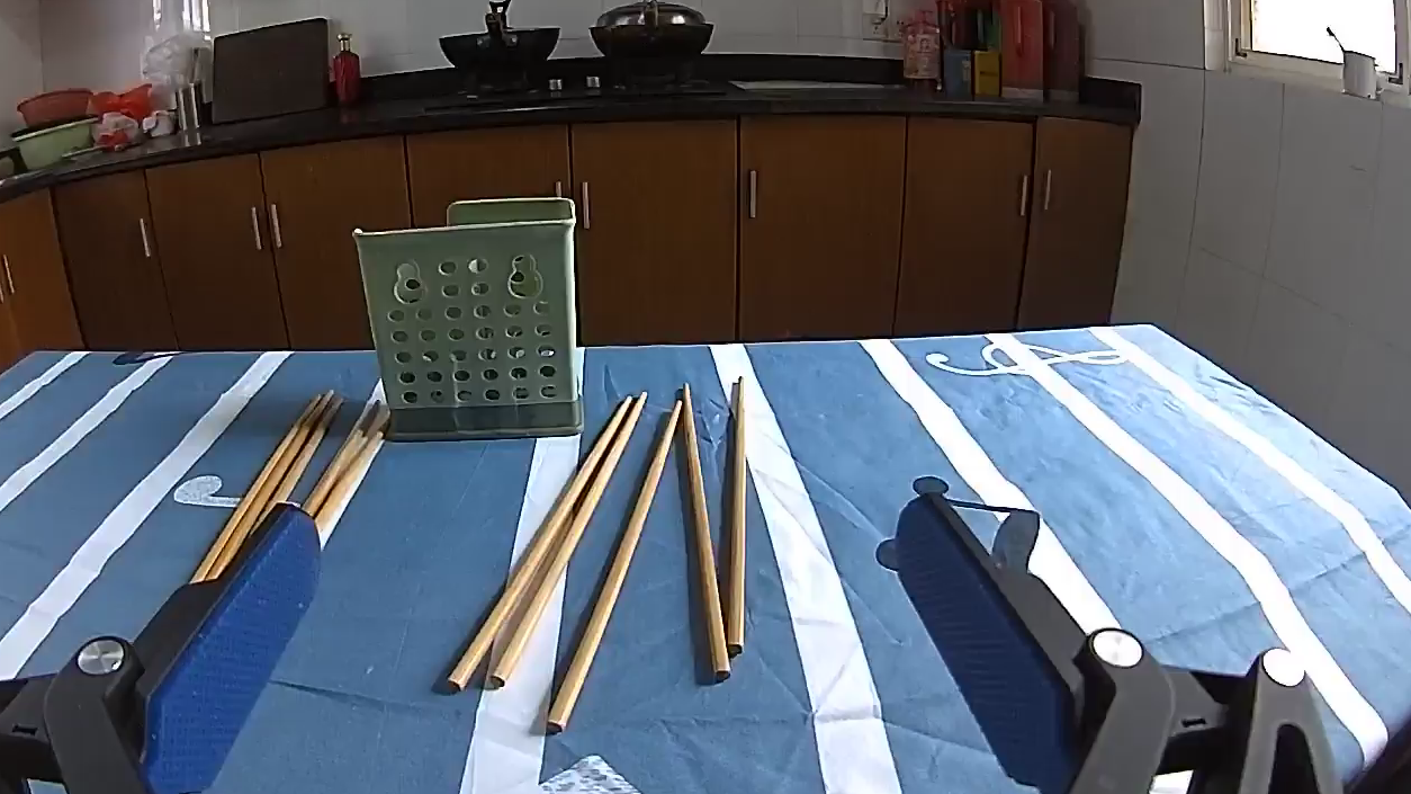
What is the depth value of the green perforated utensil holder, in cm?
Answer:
41.9
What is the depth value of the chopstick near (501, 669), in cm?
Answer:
25.9
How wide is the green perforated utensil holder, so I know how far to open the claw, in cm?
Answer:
13.0
